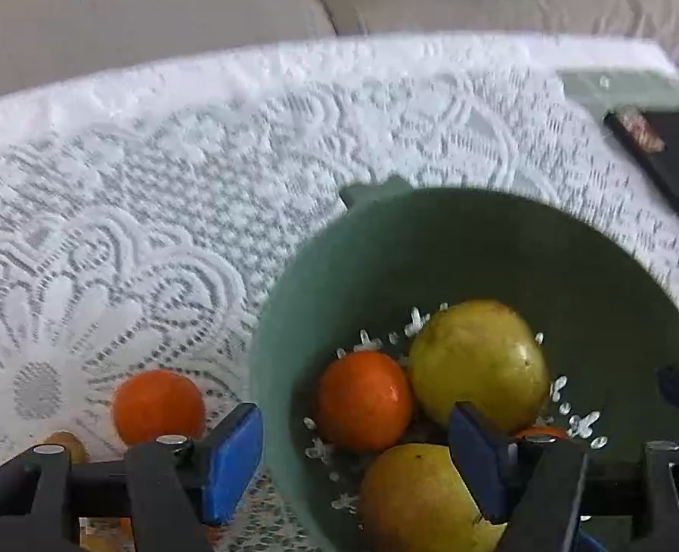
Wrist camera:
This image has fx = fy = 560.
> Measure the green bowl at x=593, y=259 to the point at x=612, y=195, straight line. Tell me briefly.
About 16.9 centimeters.
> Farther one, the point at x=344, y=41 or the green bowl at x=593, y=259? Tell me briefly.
The point at x=344, y=41 lies farther out.
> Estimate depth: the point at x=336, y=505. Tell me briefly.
The point at x=336, y=505 sits about 24.2 centimeters away.
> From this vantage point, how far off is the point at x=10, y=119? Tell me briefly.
Somewhere near 39.3 centimeters.
